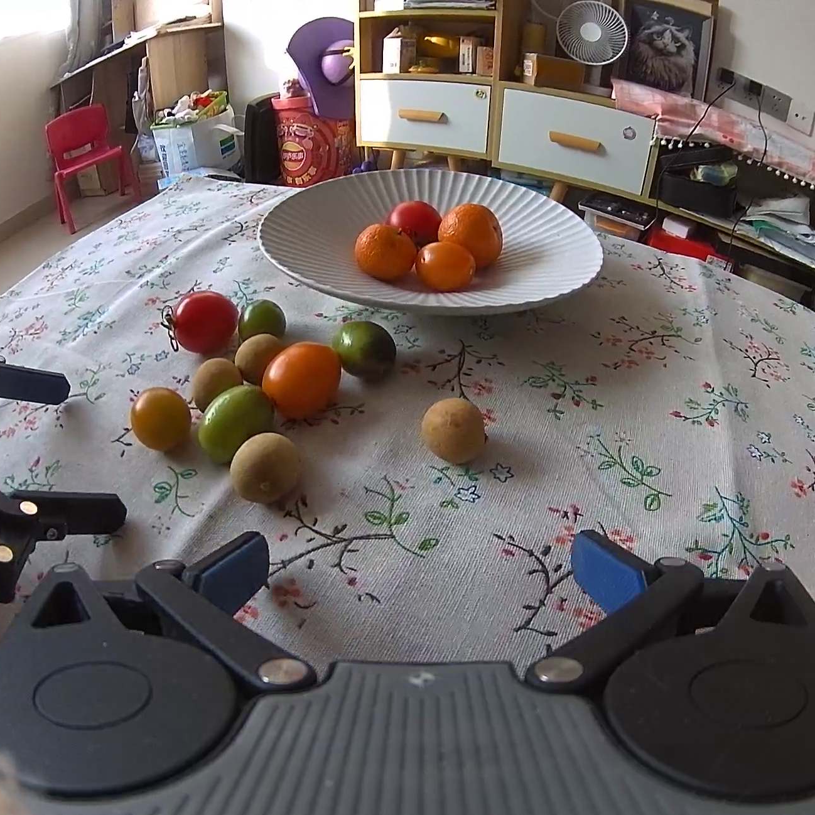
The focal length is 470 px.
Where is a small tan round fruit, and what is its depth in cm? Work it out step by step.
Pixel: (453, 429)
Opposite edges: (453, 398), (453, 463)
Size in pixels = 463 − 398 = 65 px
True size ≈ 2.5 cm
Depth = focal length × true size ÷ size in pixels = 470 × 2.5 ÷ 65 = 18.1 cm
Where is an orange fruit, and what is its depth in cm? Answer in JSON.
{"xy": [470, 225], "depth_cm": 26.2}
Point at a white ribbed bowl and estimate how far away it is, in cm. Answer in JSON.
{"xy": [550, 256], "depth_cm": 27.1}
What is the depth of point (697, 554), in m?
0.15
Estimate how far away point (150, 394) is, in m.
0.18
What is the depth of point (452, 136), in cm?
101.0
